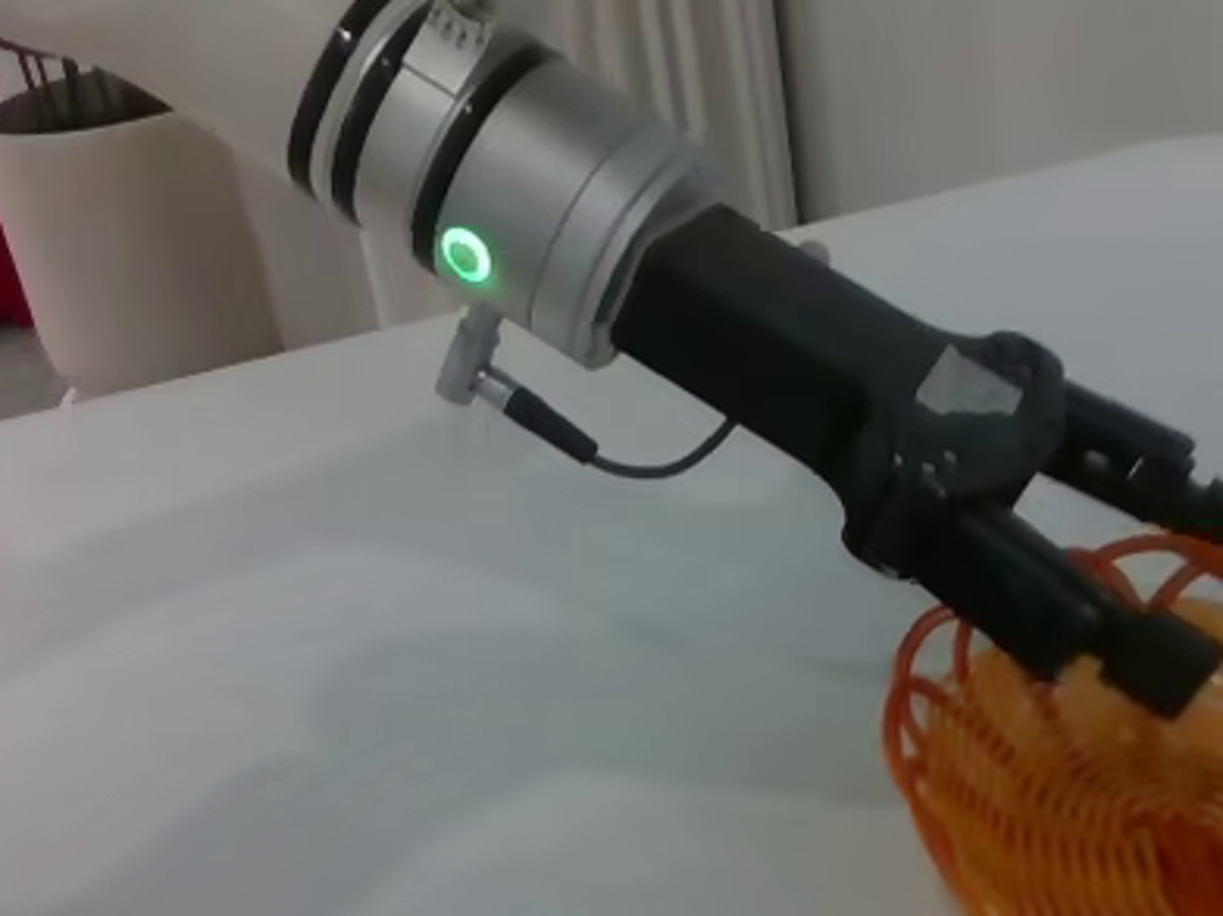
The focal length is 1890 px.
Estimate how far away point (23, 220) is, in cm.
195.5
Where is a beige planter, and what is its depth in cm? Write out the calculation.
Pixel: (126, 226)
Endpoints: (17, 260), (240, 198)
Apparent size = √((240 − 17)² + (260 − 198)²) = 231 px
Real size ≈ 24.2 cm
Distance = focal length × real size / apparent size = 1890 × 24.2 / 231 = 198.0 cm
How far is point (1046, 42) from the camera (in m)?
1.347
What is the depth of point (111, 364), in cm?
202.1
